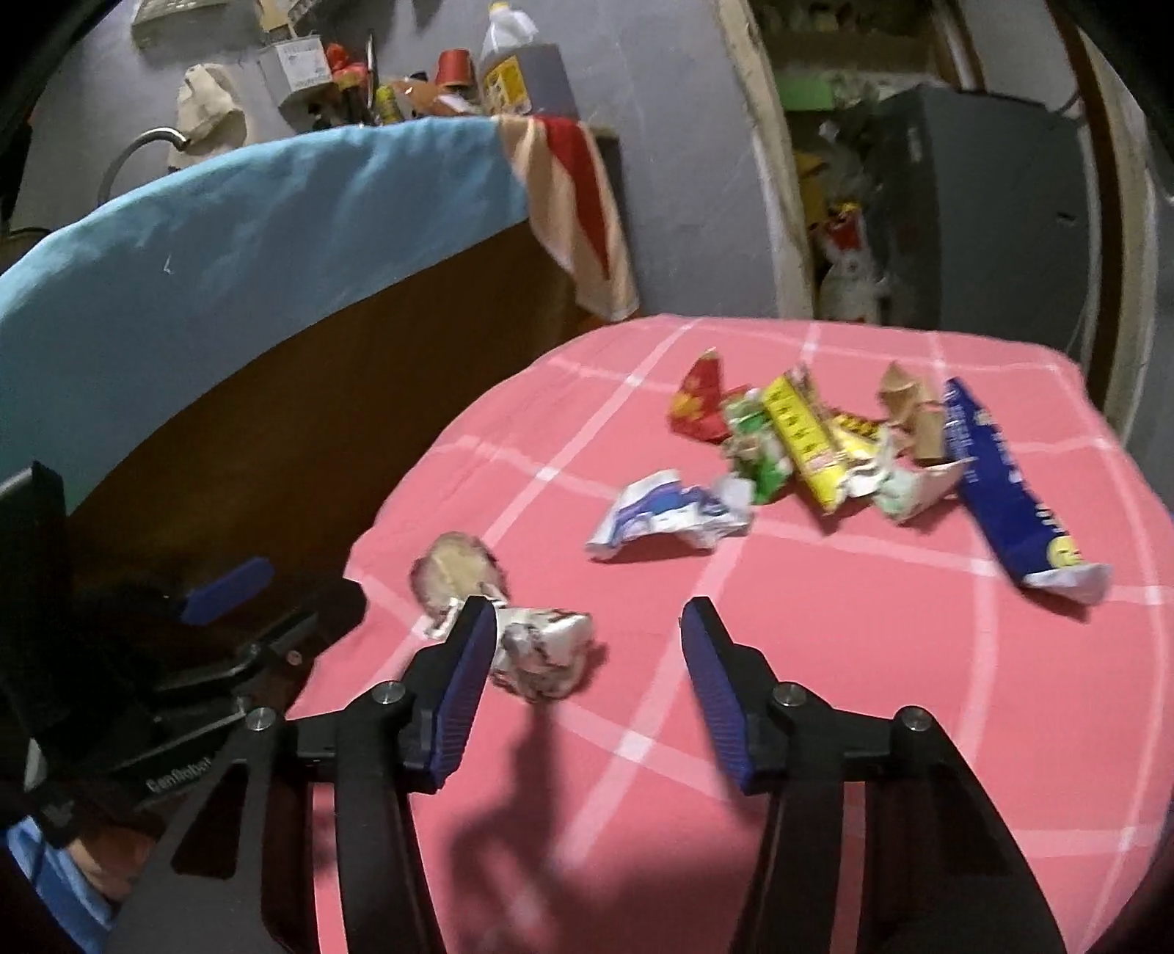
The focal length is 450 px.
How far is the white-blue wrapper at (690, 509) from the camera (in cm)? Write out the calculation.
True size ≈ 6.0 cm
Edge pixels: (604, 518), (751, 503)
Size in the image = √((751 − 604)² + (518 − 503)²) = 148 px
Depth = focal length × true size ÷ size in the image = 450 × 6.0 ÷ 148 = 18.2 cm
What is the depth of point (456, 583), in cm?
17.9
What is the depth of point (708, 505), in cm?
17.6
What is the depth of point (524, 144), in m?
0.355
